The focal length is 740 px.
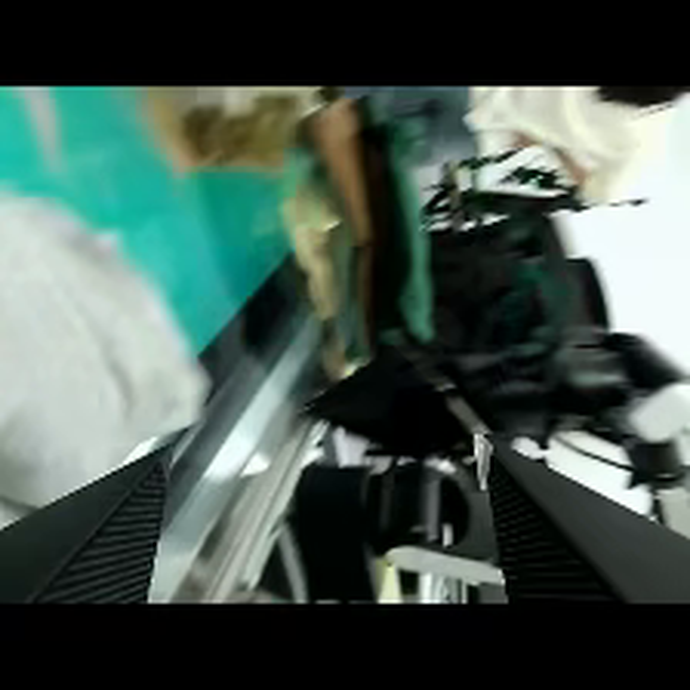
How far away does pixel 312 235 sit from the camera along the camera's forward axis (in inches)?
33.45

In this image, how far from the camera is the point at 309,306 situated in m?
0.892

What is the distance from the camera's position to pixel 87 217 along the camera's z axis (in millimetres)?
464

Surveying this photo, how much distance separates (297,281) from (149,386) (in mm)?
406

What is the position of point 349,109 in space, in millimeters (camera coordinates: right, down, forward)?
(32, -279, 831)

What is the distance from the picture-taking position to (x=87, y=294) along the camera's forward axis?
437 mm

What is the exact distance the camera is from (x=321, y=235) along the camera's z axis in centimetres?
85.2

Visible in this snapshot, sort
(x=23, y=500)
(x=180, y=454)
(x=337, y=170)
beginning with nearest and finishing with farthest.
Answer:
(x=23, y=500)
(x=180, y=454)
(x=337, y=170)

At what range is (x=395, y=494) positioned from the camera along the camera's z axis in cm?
71.2

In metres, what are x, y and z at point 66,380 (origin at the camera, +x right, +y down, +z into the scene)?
(-0.141, 0.013, 0.408)

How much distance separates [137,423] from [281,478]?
266 mm

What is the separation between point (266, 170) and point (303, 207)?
0.057 meters

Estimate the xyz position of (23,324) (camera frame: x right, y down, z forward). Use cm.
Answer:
(-15.3, -1.6, 38.0)

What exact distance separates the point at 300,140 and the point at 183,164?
21.9 centimetres

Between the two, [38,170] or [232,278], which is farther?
[232,278]

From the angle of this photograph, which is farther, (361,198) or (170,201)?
(361,198)

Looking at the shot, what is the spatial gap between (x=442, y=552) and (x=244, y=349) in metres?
0.262

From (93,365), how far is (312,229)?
0.447 m

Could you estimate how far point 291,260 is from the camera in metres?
0.867

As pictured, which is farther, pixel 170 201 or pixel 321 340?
pixel 321 340

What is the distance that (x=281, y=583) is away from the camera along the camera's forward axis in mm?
675

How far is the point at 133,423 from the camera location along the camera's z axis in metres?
0.473

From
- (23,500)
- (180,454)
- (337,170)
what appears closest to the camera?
(23,500)
